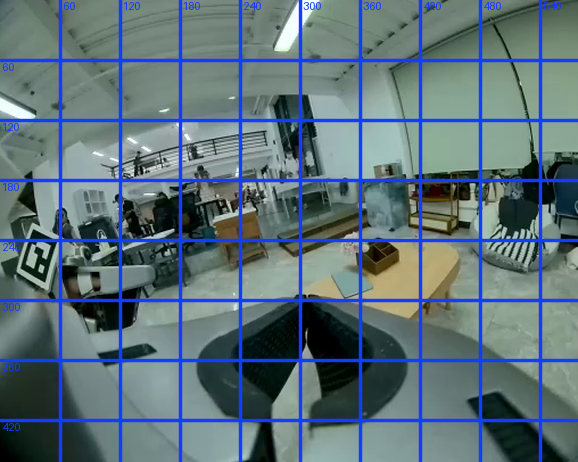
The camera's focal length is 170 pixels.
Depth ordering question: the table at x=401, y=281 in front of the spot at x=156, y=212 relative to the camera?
yes
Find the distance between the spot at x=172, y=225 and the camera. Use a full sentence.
The camera is separated from the spot at x=172, y=225 by 2.93 metres.
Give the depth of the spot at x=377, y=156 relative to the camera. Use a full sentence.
The z-distance from the camera to the spot at x=377, y=156 is 2.66 metres.
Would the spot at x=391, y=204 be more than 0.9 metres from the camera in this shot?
yes
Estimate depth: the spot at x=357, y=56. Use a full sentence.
The range from the camera to the spot at x=357, y=56 is 1.82 metres.
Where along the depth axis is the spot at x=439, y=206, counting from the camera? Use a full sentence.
The image puts the spot at x=439, y=206 at a depth of 1.88 metres.
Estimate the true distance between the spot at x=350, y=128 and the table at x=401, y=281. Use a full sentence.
As the crow flies, the spot at x=350, y=128 to the table at x=401, y=281 is 3.40 metres.
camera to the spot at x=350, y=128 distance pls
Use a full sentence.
Measured from the camera, the spot at x=350, y=128 is 3.01 metres away.
